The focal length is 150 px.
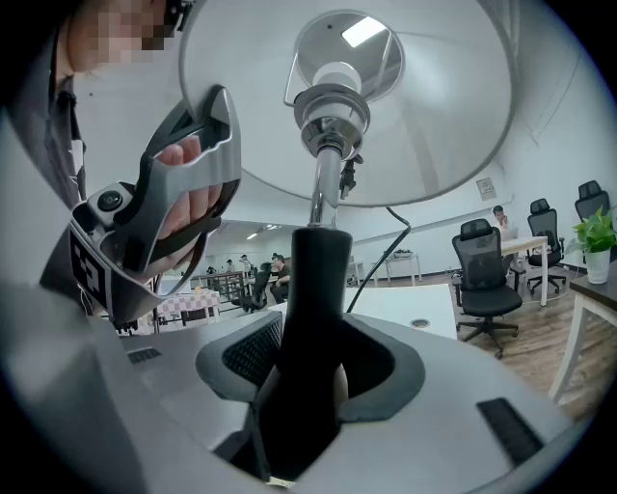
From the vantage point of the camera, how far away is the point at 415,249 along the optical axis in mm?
3784

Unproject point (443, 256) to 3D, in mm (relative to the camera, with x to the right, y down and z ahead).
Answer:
(3652, 376, 3195)

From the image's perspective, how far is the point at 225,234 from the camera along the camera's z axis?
4.496 metres

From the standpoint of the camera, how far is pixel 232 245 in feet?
15.315

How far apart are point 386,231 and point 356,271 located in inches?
66.51

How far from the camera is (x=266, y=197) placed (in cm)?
409.1

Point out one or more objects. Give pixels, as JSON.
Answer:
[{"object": "chrome bulb socket", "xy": [334, 106]}]

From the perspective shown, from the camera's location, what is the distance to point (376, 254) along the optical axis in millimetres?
4675

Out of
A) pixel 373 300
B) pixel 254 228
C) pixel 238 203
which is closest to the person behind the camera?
pixel 373 300

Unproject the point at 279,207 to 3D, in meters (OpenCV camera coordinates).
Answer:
(-0.981, -1.060, 4.345)

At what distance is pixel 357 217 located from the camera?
16.675 ft

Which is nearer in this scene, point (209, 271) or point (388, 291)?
point (388, 291)

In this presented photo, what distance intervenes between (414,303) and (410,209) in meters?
4.272

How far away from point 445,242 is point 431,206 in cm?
106.9

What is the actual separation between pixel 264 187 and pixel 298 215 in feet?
4.595

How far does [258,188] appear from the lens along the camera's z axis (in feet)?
12.920

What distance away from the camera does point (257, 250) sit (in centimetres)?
516.6

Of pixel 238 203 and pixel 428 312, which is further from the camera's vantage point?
pixel 238 203
